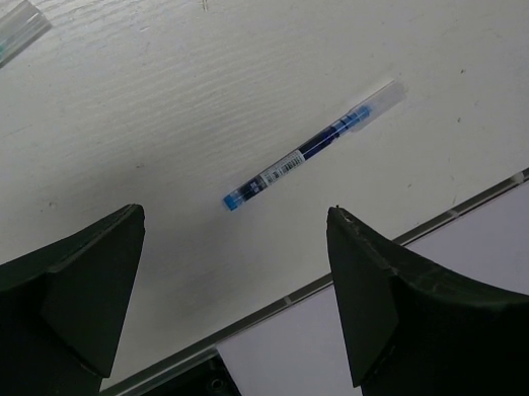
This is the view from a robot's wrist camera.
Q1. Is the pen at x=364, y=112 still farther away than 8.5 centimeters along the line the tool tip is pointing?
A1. yes

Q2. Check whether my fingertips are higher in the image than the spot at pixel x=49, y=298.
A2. yes

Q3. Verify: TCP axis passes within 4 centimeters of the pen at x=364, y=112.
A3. no

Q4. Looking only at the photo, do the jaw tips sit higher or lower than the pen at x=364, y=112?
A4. lower

